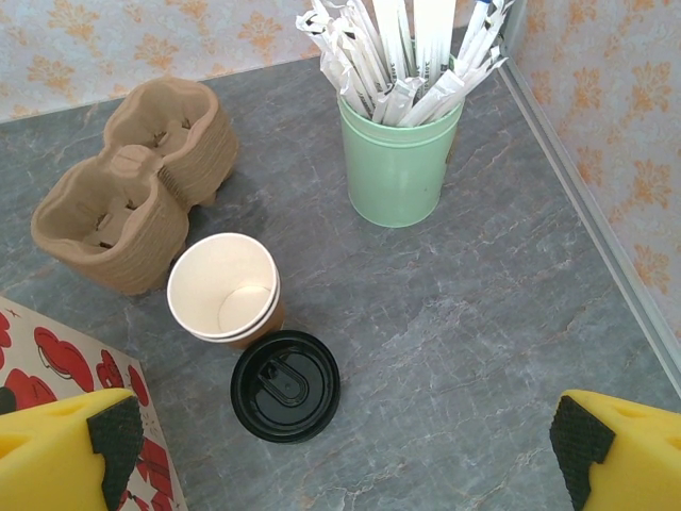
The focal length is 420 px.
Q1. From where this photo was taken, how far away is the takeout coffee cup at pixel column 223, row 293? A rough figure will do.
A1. 41 cm

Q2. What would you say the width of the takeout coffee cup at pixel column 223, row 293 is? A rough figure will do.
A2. 9 cm

